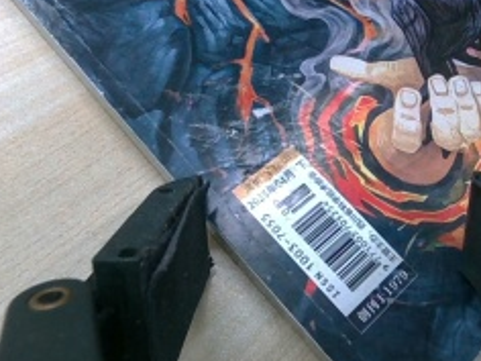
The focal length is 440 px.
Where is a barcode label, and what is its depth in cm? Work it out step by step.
Position in the image: (359, 272)
Edge pixels: (263, 169), (388, 304)
Size in the image = √((388 − 263)² + (304 − 169)²) = 184 px
Actual size ≈ 4.3 cm
Depth = focal length × actual size ÷ size in the image = 440 × 4.3 ÷ 184 = 10.3 cm
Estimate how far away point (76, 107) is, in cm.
12.2
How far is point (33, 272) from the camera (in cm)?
10.1
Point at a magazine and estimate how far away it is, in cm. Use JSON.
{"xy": [329, 66], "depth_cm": 12.7}
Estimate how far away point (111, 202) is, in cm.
11.1
